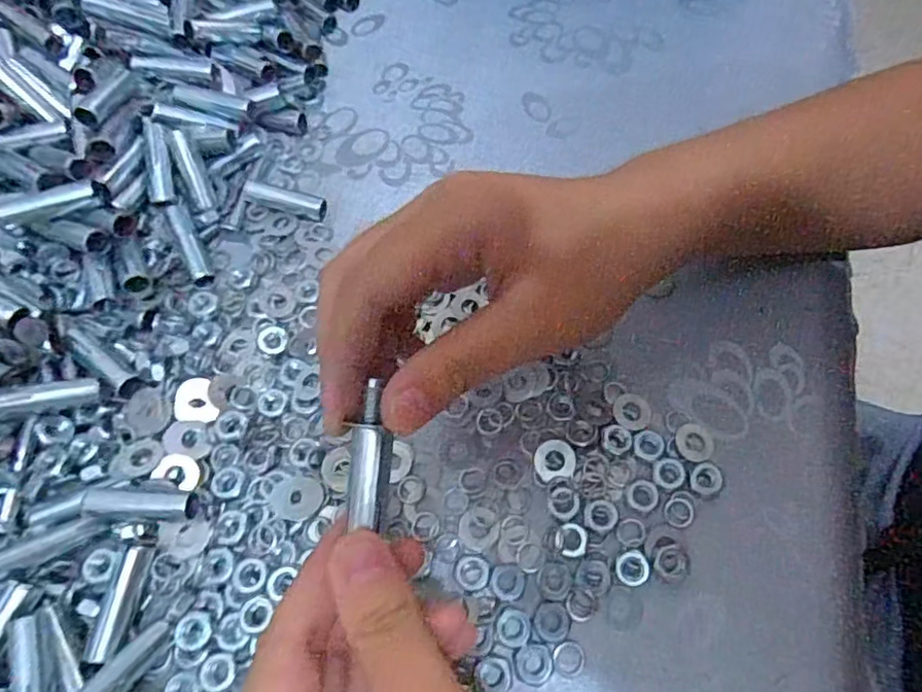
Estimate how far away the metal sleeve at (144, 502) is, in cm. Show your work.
Edge pixels: (81, 501), (193, 504)
Real span ≈ 4.3 cm
Span in the image = √((193 - 81)² + (504 - 501)²) = 112 px
Focal length ≈ 620 px
Distance = focal length · real span / span in the image = 620 · 4.3 / 112 = 23.8 cm
